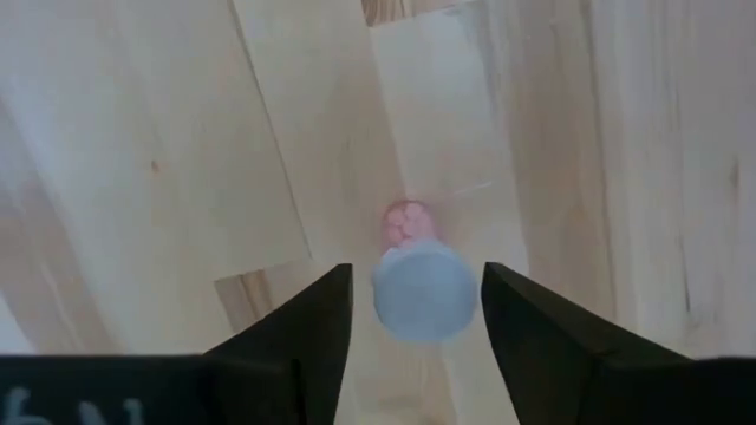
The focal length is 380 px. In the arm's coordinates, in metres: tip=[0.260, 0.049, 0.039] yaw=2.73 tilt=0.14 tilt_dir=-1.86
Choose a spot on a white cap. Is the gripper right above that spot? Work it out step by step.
White cap: at (425, 291)
Where the gripper would land: (421, 279)
Gap right in the picture ≈ 0.001 m
Gap up in the picture ≈ 0.001 m
Picture right, in the arm's axes = (cos(yaw), sin(yaw)) = (cos(2.73), sin(2.73)) = (-0.916, 0.400)
Picture up, in the arm's axes = (-sin(yaw), cos(yaw)) = (-0.400, -0.916)
Move = gap right × picture right + gap up × picture up = 0.001 × (-0.916, 0.400) + 0.001 × (-0.400, -0.916) = (-0.001, -0.001) m
Goal = tip + move = (0.260, 0.049) + (-0.001, -0.001) = (0.259, 0.048) m
Length of the move = √((-0.001)² + (-0.001)²) = 0.001 m
Lined up (within 0.02 m)? 0.001 < 0.02, so yes
